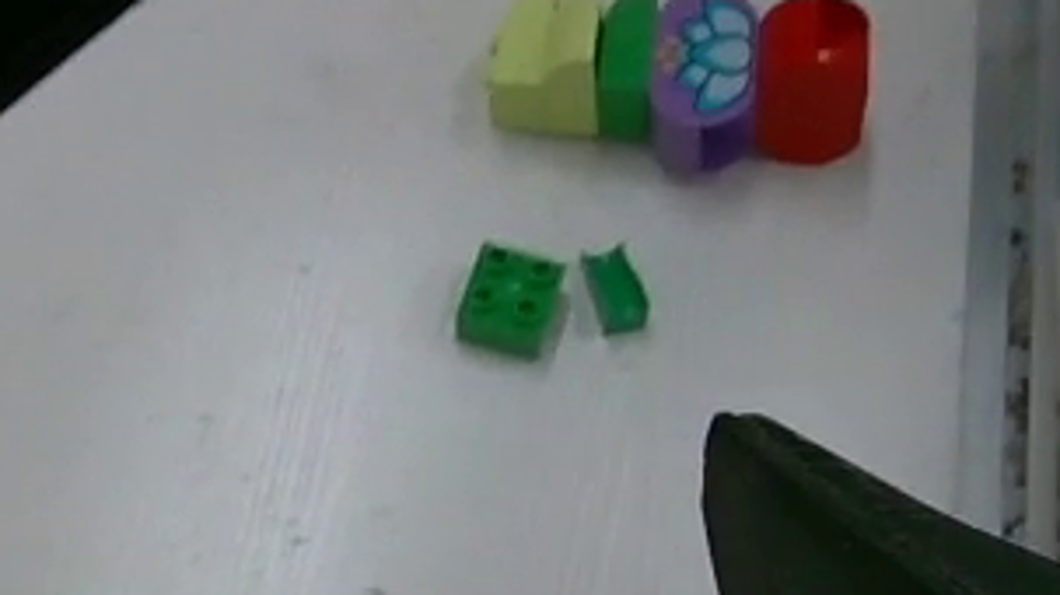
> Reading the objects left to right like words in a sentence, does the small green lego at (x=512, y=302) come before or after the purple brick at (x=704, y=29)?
before
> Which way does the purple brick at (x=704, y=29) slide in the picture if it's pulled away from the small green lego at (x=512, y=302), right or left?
right
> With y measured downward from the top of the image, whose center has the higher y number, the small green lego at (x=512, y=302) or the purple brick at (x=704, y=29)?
the small green lego
